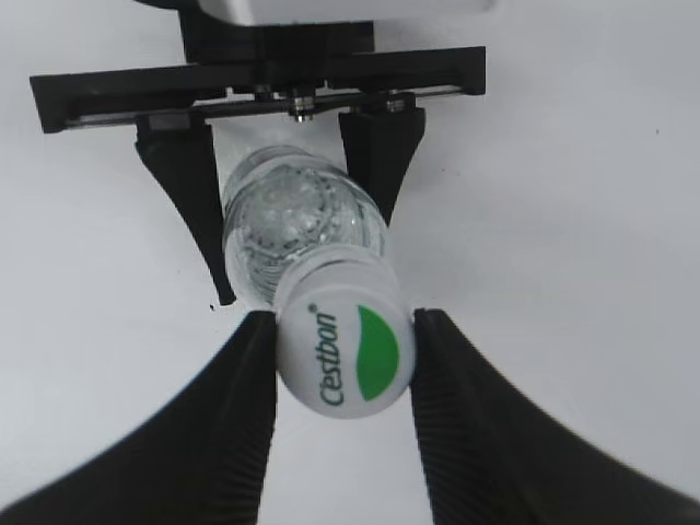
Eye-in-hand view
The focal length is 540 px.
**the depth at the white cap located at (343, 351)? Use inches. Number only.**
4.3

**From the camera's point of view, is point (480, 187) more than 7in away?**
yes

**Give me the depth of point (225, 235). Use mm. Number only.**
183

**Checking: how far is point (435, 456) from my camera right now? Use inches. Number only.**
3.9

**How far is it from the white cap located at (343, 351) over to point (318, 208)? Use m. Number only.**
0.073

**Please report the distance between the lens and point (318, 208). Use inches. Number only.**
6.8

